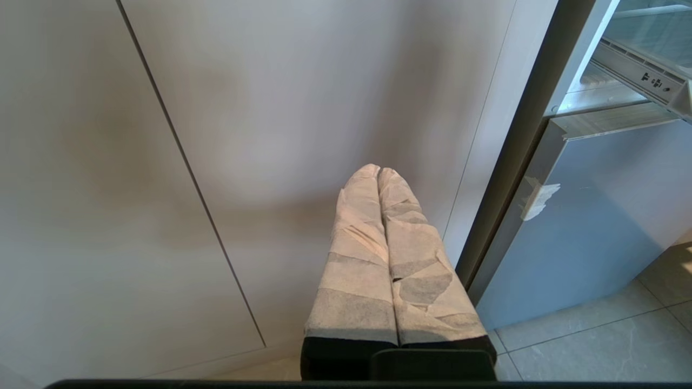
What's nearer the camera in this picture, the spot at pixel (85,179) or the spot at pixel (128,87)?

spot at pixel (128,87)

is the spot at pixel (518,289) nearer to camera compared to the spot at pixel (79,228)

No

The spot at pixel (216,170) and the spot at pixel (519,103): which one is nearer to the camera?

spot at pixel (216,170)

